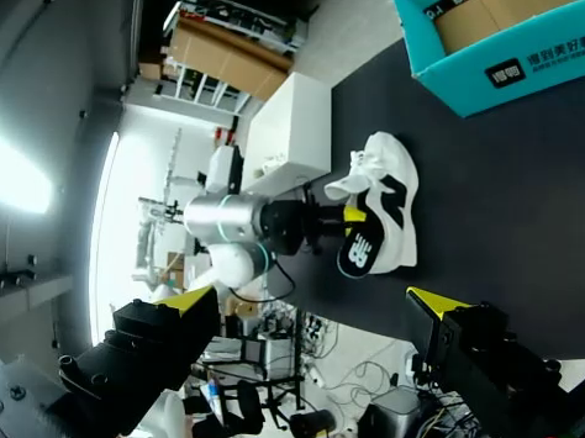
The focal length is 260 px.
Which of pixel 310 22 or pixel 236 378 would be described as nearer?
pixel 236 378

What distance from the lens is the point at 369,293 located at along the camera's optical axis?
0.54 meters

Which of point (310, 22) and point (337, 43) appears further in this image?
point (310, 22)

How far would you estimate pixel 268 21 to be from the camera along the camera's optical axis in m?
2.84

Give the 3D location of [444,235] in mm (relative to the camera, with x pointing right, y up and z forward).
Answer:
(263, -32, 399)

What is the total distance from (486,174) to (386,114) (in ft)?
0.98

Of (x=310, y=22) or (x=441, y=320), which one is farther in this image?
(x=310, y=22)

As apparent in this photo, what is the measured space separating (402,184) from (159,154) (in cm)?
494.7

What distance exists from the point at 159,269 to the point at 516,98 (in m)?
4.50

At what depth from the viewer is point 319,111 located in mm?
728

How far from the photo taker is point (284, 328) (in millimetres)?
2182

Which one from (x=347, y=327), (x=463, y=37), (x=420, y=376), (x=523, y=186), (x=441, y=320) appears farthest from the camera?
(x=347, y=327)

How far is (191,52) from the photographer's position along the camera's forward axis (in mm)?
2928

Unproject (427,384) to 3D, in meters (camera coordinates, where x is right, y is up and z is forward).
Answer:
(0.585, -0.766, 0.891)

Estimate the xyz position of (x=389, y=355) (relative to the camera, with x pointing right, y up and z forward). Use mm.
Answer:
(541, -807, 1294)

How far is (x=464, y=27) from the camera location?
33.5cm

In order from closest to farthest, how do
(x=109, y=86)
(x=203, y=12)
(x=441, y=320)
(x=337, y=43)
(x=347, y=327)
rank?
(x=441, y=320) → (x=347, y=327) → (x=337, y=43) → (x=203, y=12) → (x=109, y=86)

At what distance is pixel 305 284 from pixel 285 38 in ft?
11.51

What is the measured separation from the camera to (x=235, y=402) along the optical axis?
2.78 metres

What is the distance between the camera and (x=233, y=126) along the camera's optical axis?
16.789ft

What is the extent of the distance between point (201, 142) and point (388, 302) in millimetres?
5107

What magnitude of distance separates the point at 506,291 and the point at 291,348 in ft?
6.67

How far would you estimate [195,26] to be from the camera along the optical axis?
8.337ft
